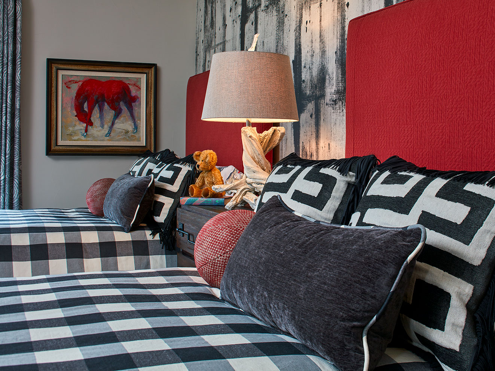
The estimate for the length of the brown plush teddy bear at pixel <206, 175> is 25 cm.
The estimate for the length of the table lamp is 73 cm.
The brown plush teddy bear at pixel <206, 175> and the book with teal cover at pixel <202, 201> are 27 cm apart.
The estimated width of the table lamp is 44 cm.
In this photo, of the black and white geometric pillow at pixel <318, 185> and the brown plush teddy bear at pixel <206, 175>, the more distant one is the brown plush teddy bear.
The range from the camera to the dark gray velvet lumbar pillow at pixel <129, 200> is 353 cm.
